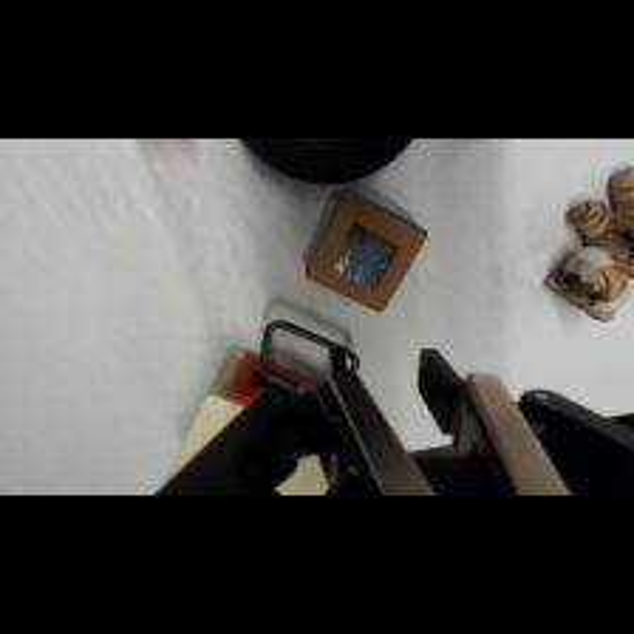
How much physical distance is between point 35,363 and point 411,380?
444mm

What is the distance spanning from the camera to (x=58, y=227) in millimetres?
353

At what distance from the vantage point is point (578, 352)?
408mm

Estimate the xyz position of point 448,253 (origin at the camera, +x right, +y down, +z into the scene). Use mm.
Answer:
(140, -73, 368)

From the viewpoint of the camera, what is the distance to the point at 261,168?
1.113ft

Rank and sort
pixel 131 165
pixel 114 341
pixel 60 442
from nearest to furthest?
pixel 131 165 → pixel 114 341 → pixel 60 442

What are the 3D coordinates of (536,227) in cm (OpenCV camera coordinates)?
(23.1, -9.9, 36.2)

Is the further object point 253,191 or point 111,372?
point 111,372

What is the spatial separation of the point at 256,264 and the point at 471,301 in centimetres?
24.3

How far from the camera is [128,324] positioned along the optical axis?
386 mm

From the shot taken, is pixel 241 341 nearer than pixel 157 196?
No

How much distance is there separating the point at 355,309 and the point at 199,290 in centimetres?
17.4

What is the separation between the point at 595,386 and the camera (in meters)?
0.423

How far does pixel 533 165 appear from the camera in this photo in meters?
0.343

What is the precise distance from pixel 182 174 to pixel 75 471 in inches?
15.92

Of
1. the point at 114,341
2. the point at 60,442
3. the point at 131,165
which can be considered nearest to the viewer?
the point at 131,165

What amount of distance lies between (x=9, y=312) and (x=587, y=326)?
655mm

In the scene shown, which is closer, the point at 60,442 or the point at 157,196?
the point at 157,196

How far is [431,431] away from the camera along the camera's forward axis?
0.439 metres

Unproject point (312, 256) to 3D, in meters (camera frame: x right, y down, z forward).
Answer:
(-0.005, -0.064, 0.335)

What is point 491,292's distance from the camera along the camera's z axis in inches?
15.08

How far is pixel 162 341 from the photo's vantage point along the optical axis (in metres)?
0.394

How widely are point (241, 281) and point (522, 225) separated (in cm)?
30.4
